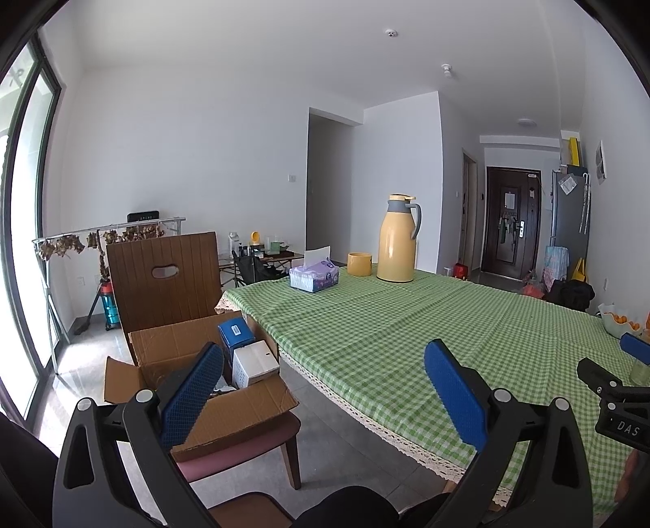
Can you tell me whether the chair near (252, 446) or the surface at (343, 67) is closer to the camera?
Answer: The chair near (252, 446), it seems.
